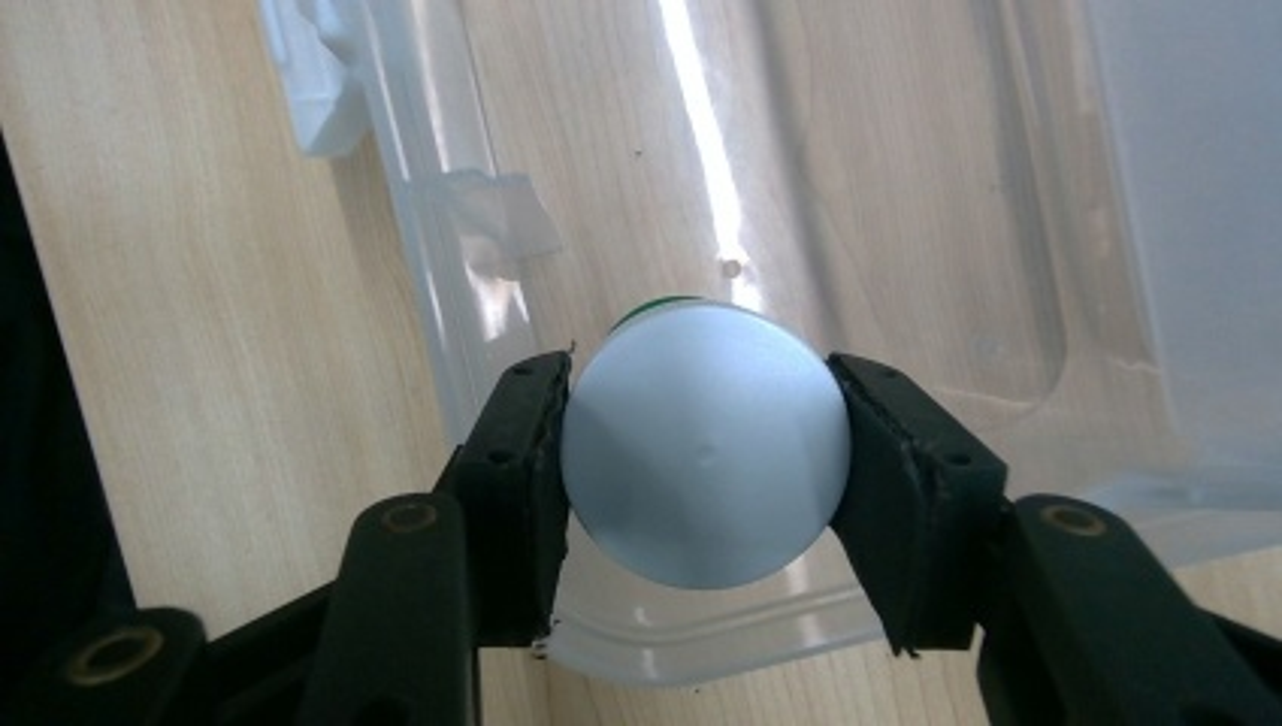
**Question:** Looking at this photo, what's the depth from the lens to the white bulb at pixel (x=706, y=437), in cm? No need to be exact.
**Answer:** 9 cm.

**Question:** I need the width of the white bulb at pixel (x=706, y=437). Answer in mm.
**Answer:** 39 mm.

